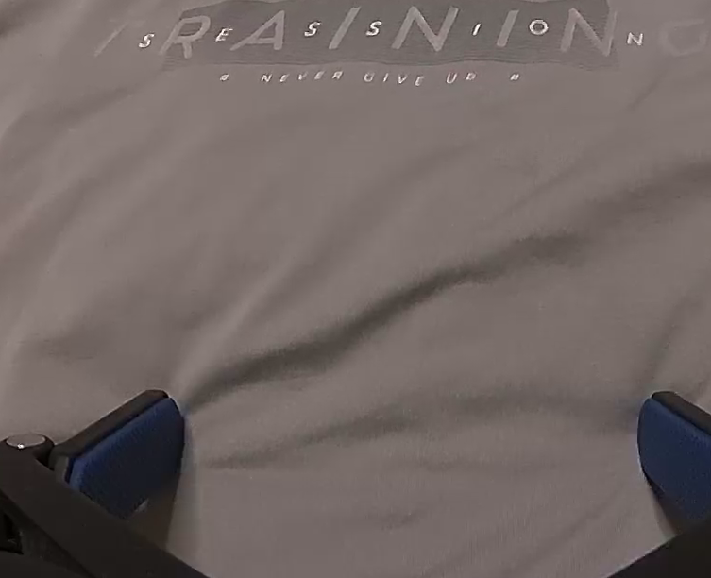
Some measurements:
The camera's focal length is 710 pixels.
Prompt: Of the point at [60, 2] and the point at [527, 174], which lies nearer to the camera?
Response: The point at [527, 174]

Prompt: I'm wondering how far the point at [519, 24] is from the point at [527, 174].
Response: 0.056 m

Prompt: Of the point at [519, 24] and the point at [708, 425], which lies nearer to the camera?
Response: The point at [708, 425]

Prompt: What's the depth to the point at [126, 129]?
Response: 0.186 m

